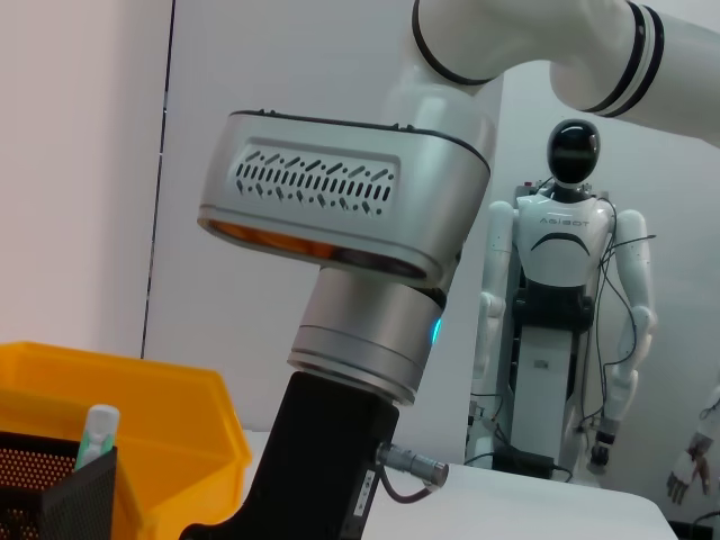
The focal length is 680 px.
which of the spot at (x=191, y=257) and the spot at (x=554, y=374) does the camera see from farther away the spot at (x=554, y=374)
I need to know if the spot at (x=25, y=405) is closer than 90 cm to the camera. yep
Using depth, how far is the spot at (x=25, y=405) from the spot at (x=548, y=416)? ~213.3 cm
What is the distance between the camera and the spot at (x=548, y=416)? ~231.6 cm
